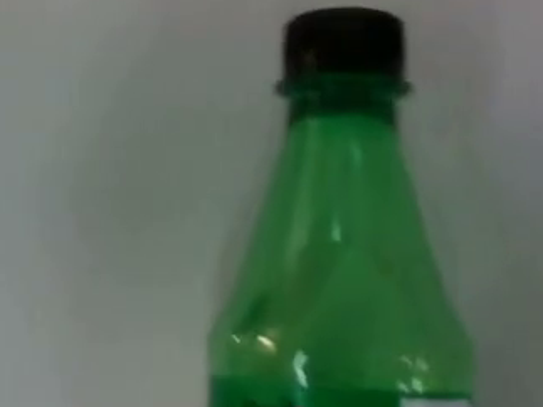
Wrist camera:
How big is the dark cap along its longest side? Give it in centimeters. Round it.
3 cm

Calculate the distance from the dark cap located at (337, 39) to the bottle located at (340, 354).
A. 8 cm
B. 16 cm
A

